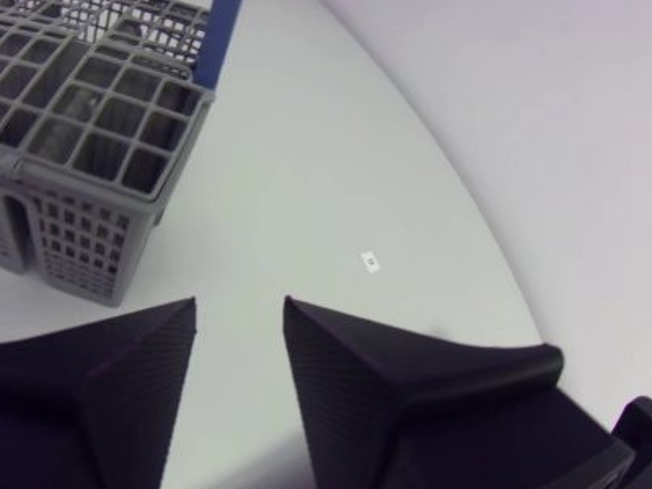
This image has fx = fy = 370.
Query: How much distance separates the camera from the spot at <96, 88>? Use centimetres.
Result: Around 10.8 centimetres
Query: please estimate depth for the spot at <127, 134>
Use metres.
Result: Around 0.113 metres
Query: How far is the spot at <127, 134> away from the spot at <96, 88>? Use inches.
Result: Around 0.9 inches
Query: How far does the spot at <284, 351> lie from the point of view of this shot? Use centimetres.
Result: Around 24.1 centimetres
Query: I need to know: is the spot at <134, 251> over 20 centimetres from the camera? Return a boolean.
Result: False
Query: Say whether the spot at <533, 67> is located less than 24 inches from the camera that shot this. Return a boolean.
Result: True
